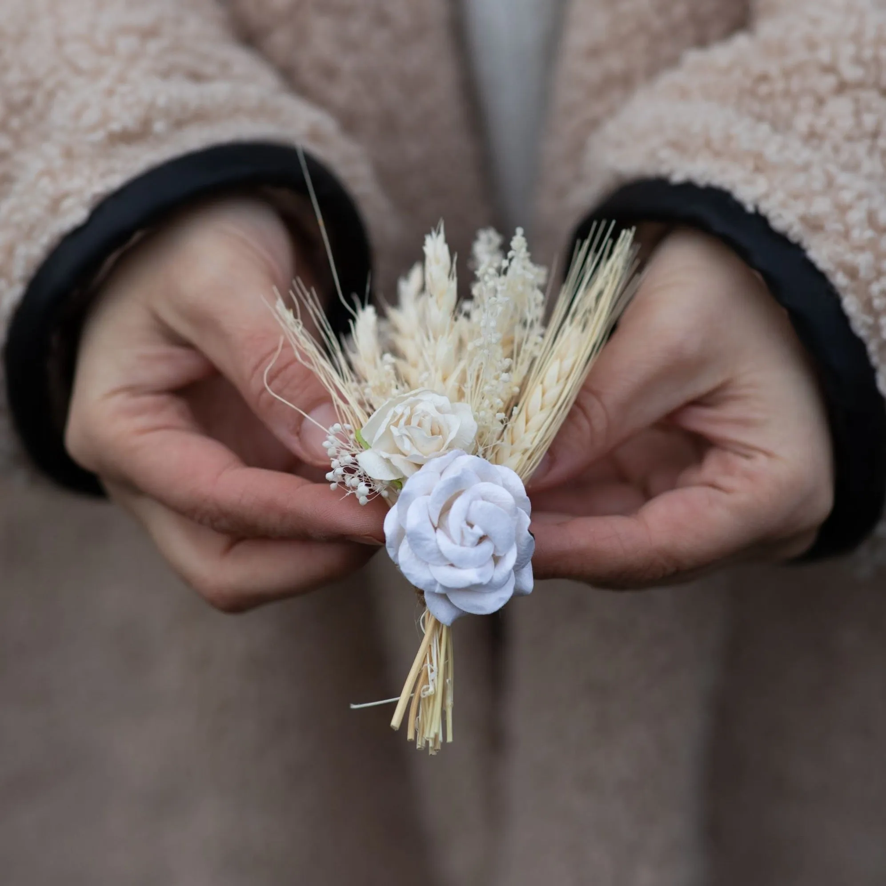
Is it more than 400 millimetres from the camera to the wheat ear seen at (x=568, y=347)? No
What's the distance between the baby's breath sprig seen at (x=350, y=465) and the wheat ear seen at (x=568, y=347)? Reply in plain English. The distance separating the baby's breath sprig seen at (x=350, y=465) and the wheat ear seen at (x=568, y=347) is roughly 58 millimetres.
Estimate how far from the lens the baby's breath sprig is. Reply in plain English. Measured from the camera, the baby's breath sprig is 263 millimetres away.
Could you estimate how far the surface at (x=60, y=125) is from the camera? Reply in plain English. The camera's distance to the surface at (x=60, y=125) comes out to 308 millimetres.
What depth would a depth sensor at the camera report for the surface at (x=641, y=399)? Reply in plain English. The distance between the lens and the surface at (x=641, y=399) is 282 millimetres.
In this image, is the surface at (x=827, y=474) over 600 millimetres away from the camera? No
Where along the depth axis is the surface at (x=832, y=484), counting from the camera? Reply in plain English. The camera is separated from the surface at (x=832, y=484) by 301 millimetres.
